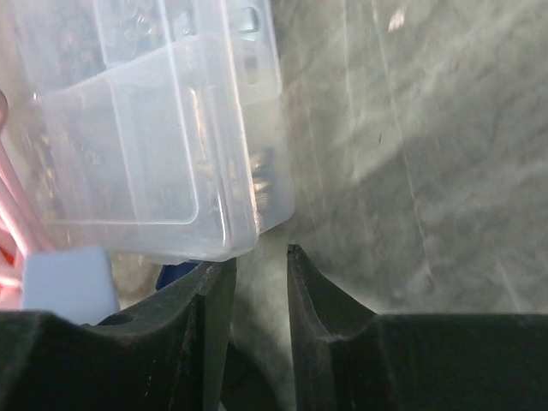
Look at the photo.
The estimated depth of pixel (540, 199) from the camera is ten centimetres.
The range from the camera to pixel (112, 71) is fifteen centimetres.
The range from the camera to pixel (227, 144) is twelve centimetres.
